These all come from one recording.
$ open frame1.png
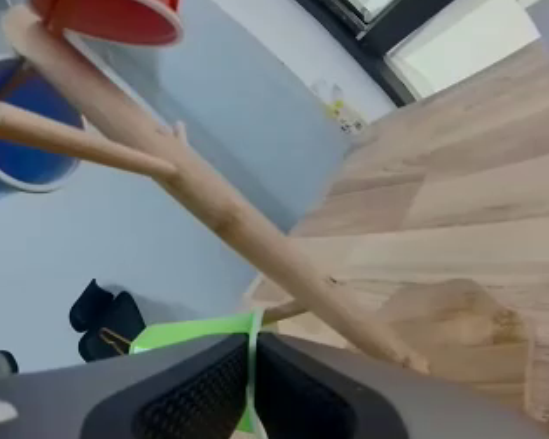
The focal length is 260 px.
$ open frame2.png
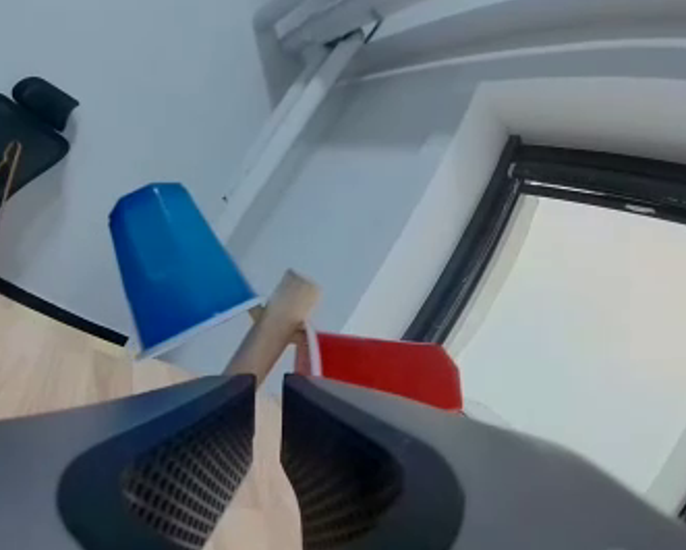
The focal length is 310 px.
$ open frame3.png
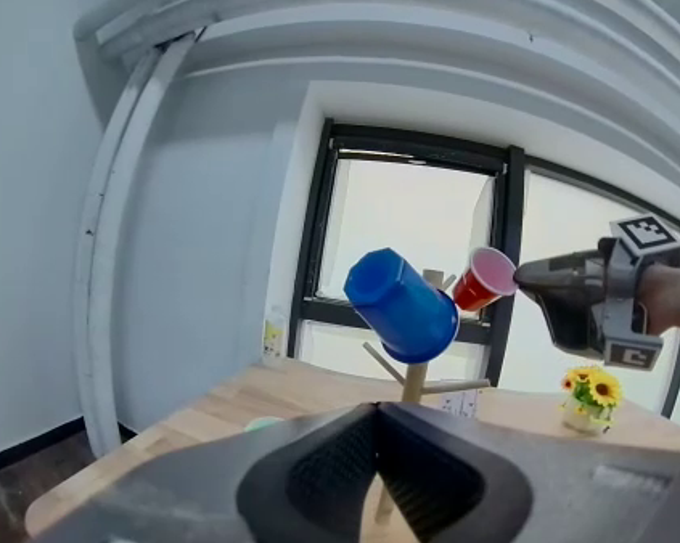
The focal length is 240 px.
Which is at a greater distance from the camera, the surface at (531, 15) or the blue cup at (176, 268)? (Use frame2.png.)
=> surface at (531, 15)
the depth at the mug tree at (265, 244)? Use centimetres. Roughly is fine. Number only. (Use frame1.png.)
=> 12
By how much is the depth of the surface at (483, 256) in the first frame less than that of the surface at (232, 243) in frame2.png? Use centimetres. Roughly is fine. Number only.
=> 120
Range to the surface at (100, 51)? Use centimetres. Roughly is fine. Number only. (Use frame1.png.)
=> 111
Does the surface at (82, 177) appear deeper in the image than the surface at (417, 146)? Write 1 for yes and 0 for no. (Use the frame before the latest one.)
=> 1
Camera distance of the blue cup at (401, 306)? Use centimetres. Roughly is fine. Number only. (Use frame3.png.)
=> 15
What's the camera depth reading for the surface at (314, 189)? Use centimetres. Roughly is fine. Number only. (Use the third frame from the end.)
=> 110
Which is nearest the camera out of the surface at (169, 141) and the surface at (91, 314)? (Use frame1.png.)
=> surface at (169, 141)
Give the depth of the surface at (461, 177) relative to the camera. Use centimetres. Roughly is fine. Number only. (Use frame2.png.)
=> 89
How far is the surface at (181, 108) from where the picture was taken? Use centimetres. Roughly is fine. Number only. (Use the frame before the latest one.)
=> 124
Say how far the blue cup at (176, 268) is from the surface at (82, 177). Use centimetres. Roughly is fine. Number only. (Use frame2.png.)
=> 153
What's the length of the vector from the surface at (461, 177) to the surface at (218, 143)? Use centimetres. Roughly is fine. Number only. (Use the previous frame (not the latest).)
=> 118
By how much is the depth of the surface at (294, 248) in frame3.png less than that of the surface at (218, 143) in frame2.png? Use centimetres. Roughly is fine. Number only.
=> 42
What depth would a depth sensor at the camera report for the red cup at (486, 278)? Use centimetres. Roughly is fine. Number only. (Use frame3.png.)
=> 26
